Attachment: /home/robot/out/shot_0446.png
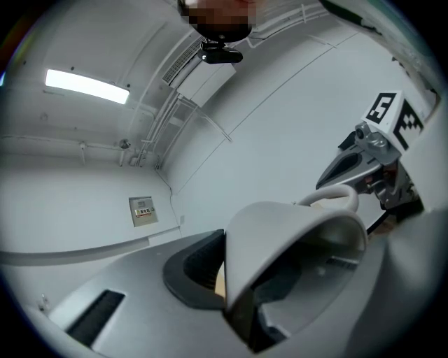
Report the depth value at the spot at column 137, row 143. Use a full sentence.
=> The range from the camera to the spot at column 137, row 143 is 170 centimeters.
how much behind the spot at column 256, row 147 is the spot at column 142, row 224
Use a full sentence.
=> The extra depth of the spot at column 142, row 224 over the spot at column 256, row 147 is 25 centimeters.
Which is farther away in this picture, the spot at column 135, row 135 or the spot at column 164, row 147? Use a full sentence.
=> Of the pair the spot at column 135, row 135 and the spot at column 164, row 147, the one farther out is the spot at column 164, row 147.
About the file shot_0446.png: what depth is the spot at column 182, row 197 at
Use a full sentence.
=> The distance between the camera and the spot at column 182, row 197 comes out to 209 centimeters.
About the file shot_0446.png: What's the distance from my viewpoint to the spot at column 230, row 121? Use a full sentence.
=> Relative to the camera, the spot at column 230, row 121 sits at a depth of 148 centimeters.
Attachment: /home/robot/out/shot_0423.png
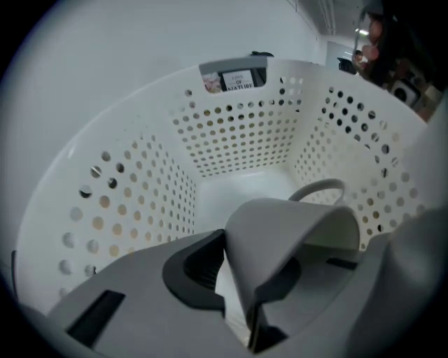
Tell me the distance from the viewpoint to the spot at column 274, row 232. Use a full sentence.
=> Looking through the camera, the spot at column 274, row 232 is about 8 centimeters away.
